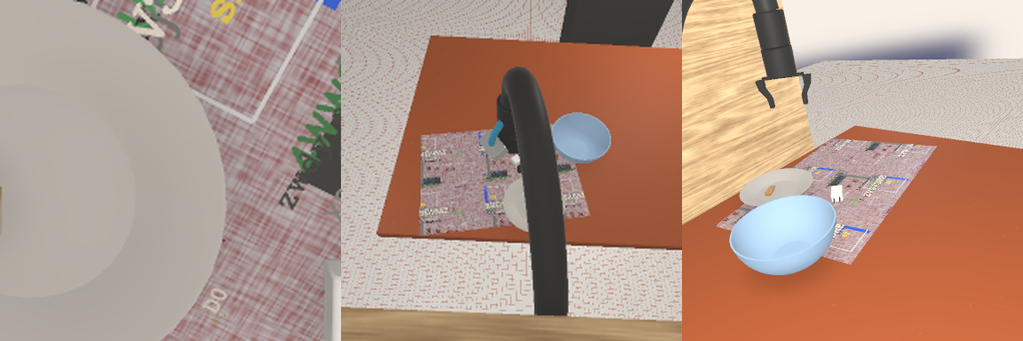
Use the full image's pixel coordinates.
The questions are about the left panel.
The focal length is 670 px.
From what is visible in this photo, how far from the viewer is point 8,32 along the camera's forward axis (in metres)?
0.27

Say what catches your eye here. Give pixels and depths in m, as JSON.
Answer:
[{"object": "plate", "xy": [65, 179], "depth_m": 0.296}]

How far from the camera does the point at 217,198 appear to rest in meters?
0.28

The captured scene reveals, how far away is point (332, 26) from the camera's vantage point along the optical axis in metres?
0.29

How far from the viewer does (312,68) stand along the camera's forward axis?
290 mm

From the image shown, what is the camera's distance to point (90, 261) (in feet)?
1.01

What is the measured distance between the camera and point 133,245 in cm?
30.3
